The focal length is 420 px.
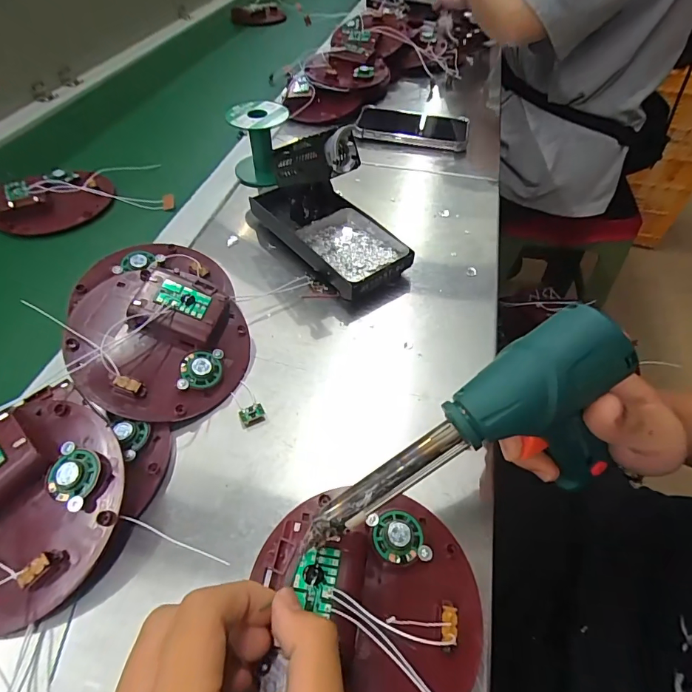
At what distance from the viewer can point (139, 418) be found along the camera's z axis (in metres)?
0.280

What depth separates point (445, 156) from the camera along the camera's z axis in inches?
21.55

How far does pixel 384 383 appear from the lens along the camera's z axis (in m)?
0.318

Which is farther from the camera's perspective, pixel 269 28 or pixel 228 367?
pixel 269 28

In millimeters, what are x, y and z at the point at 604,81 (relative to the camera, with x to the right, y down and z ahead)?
(428, -438, 697)

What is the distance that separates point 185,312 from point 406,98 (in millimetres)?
635

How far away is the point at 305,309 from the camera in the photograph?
0.370 m

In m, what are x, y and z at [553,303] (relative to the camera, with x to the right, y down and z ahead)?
(0.374, -0.077, 0.759)

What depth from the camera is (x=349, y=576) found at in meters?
0.233

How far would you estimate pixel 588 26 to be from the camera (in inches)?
23.91

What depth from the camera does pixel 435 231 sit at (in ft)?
1.473

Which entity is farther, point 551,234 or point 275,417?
point 551,234

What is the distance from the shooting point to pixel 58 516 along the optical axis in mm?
234

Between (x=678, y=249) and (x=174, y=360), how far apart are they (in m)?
2.111

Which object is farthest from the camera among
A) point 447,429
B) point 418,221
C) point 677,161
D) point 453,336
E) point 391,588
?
point 677,161

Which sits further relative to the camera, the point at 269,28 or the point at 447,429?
the point at 269,28

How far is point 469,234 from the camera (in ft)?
1.441

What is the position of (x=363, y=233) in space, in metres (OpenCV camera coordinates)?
(0.017, -0.111, 0.415)

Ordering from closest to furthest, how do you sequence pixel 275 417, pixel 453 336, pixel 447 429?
pixel 447 429 < pixel 275 417 < pixel 453 336

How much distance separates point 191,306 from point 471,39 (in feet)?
2.690

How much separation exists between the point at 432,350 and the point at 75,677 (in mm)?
289

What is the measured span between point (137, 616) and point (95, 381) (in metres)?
0.143

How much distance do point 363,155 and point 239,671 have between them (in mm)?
533
